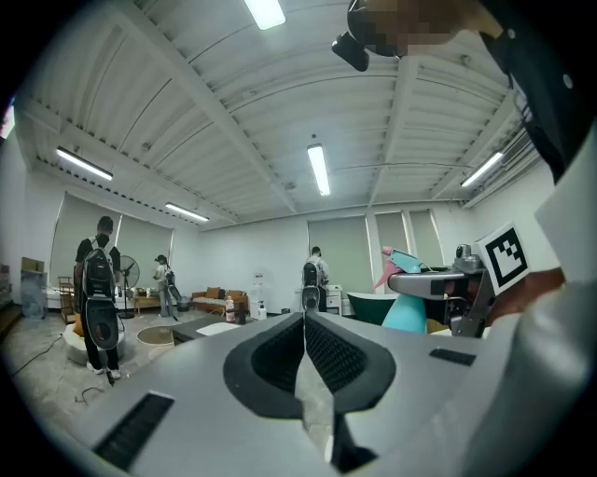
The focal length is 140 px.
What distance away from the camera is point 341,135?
1549mm

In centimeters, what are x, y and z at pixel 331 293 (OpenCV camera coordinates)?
(62.9, 107.0, 262.4)

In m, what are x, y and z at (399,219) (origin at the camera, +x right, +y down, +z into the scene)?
(2.534, -0.493, 3.106)

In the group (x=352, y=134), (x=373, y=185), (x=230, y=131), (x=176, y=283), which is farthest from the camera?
(x=176, y=283)

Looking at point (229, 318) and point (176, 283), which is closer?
point (229, 318)

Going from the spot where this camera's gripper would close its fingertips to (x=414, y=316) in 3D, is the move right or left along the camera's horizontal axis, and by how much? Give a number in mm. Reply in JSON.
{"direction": "right", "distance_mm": 138}

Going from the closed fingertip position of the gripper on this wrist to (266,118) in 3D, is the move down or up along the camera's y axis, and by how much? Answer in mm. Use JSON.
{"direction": "up", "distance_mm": 1427}

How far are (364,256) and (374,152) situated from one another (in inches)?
89.85

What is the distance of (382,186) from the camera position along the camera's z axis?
2670 millimetres

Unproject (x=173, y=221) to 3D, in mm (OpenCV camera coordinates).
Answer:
(-3961, -551, 3508)

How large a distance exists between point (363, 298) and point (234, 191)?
3325 mm

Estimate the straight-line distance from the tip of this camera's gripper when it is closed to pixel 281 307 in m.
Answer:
3.61

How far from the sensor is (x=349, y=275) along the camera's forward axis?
318.8 cm

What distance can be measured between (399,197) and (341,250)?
76.23 inches

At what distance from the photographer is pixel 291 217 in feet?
12.33

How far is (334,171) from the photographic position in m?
2.31

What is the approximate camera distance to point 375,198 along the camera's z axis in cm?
305.2

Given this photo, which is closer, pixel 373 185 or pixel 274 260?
pixel 373 185

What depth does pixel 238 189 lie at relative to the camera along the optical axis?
2.68m

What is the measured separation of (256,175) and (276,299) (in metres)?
2.87

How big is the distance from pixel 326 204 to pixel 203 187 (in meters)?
2.76

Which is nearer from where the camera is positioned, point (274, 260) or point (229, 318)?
point (229, 318)

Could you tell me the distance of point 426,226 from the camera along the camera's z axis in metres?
2.85

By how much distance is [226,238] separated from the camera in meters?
4.15

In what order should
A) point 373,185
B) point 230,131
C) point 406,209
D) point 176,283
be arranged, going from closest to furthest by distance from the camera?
point 230,131
point 373,185
point 406,209
point 176,283

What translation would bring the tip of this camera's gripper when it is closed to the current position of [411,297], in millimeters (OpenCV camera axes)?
(142, 26, 41)

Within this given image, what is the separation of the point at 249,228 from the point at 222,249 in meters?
1.14
